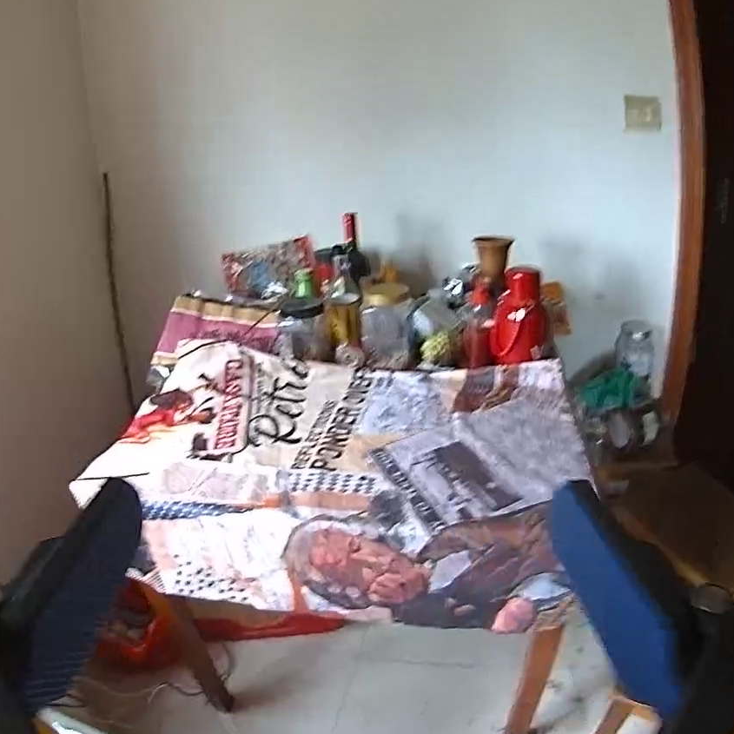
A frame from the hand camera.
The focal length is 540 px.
> Need depth of the red jug at [519, 314] from the camera. In cm, please. Roughly is fine.
91 centimeters.
> The red jug at [519, 314] — real length? In cm, please. Roughly is fine.
17 centimeters.
